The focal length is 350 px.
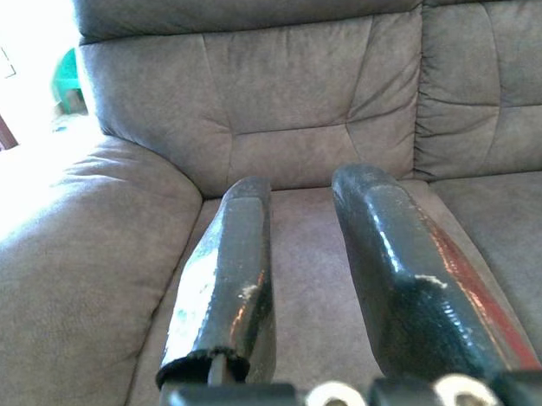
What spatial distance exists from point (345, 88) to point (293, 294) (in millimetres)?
408

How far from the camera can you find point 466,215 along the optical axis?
604mm

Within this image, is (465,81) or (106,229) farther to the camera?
(465,81)

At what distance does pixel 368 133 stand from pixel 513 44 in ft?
0.97

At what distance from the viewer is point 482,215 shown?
1.954ft

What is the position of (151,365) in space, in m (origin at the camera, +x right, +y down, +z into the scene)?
(-0.142, 0.193, 0.415)

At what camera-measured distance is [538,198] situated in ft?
1.98

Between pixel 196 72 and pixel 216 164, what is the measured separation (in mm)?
177

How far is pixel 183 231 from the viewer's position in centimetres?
61.3

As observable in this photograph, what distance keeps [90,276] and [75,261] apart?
2.8cm

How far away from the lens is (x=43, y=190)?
0.56 meters

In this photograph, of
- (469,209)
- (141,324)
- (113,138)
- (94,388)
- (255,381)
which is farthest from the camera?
(113,138)

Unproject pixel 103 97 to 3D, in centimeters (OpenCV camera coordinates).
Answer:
(-33.5, -21.2, 69.0)

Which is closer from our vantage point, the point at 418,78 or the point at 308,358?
the point at 308,358

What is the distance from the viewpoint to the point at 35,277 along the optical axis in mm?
395

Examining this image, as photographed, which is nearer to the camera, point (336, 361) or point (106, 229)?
point (336, 361)

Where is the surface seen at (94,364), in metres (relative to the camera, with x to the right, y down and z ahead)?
(-0.187, 0.171, 0.370)

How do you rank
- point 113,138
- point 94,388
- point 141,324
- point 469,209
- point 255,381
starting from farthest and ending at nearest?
point 113,138
point 469,209
point 141,324
point 94,388
point 255,381

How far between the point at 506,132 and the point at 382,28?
1.026 feet

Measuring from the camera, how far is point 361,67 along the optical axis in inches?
25.79

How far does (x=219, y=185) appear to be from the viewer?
71.2cm

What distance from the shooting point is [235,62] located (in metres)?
0.65

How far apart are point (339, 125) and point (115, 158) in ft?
1.42
